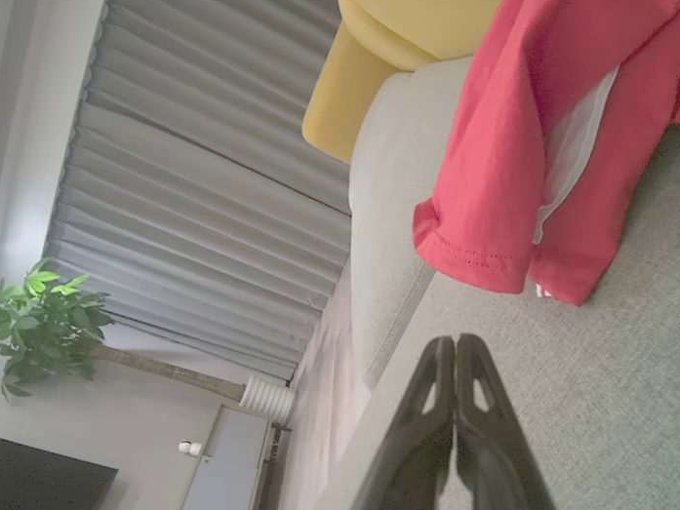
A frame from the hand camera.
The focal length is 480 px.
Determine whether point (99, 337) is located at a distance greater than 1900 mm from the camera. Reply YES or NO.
YES.
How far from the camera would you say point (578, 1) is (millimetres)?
Maybe 162 mm.
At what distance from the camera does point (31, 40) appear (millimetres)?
The depth is 3541 mm.
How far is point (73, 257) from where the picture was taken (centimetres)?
Somewhere near 419.1 cm.
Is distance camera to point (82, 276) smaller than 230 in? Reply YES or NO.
YES.
